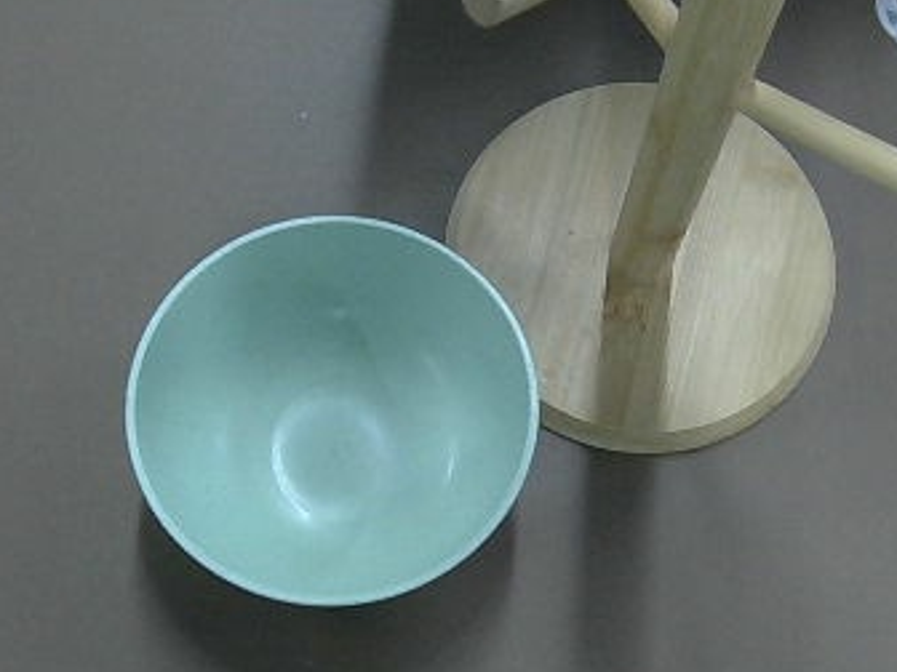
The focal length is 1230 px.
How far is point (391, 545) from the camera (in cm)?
43.0
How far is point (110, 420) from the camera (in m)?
0.459
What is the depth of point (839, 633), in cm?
44.8
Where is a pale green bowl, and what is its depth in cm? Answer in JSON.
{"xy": [332, 385], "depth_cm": 45.3}
